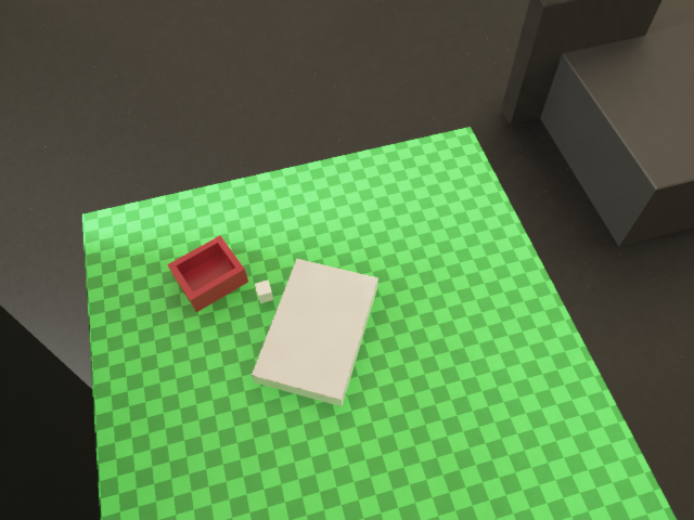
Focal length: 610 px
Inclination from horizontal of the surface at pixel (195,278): 0°
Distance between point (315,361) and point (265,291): 0.122 m
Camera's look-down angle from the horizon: 58°
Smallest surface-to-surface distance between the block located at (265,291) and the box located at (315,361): 0.016 m
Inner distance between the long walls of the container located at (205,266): 0.050 m
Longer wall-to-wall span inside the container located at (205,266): 0.064 m
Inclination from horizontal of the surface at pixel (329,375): 0°
